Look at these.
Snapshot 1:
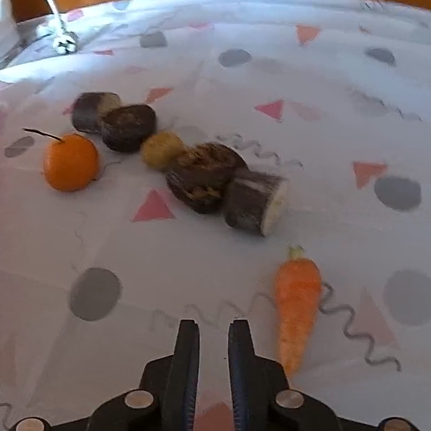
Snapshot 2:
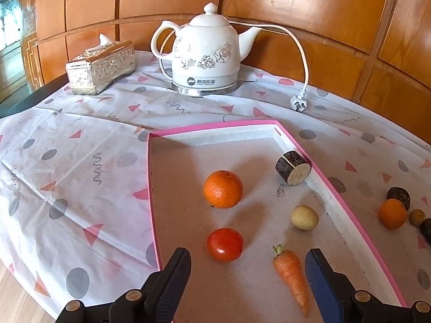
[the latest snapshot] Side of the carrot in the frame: right.
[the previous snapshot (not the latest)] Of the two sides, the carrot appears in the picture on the right.
